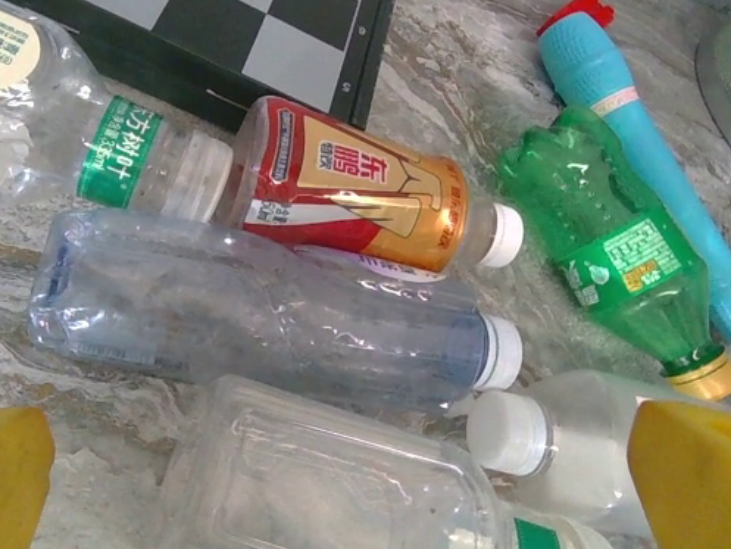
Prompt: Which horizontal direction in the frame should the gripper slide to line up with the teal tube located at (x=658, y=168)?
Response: Right.

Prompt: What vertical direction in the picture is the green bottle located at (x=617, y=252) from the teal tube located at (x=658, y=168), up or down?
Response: Down.

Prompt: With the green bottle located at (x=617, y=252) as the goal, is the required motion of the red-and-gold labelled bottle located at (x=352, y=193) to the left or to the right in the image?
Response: Right.

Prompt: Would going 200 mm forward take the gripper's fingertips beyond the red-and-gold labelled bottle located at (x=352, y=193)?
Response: Yes.

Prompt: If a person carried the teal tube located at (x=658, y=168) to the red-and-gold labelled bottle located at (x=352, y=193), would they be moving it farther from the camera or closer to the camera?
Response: Closer.

